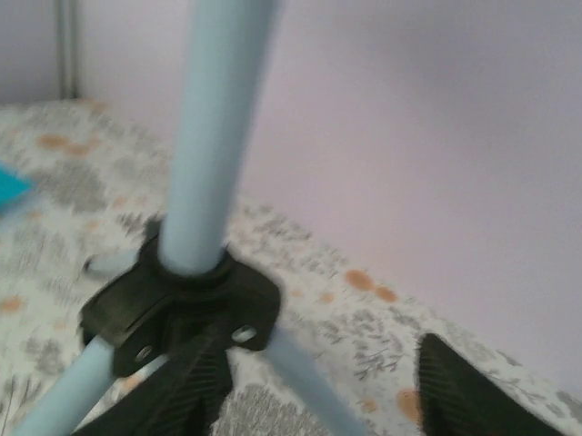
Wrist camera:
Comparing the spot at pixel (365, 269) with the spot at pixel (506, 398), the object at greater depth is the spot at pixel (365, 269).
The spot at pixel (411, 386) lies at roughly 403mm from the camera.
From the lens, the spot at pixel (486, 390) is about 63mm away.
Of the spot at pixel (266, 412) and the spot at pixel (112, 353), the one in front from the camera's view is the spot at pixel (112, 353).
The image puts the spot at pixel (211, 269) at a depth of 127mm.
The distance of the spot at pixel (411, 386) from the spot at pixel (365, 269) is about 181mm.
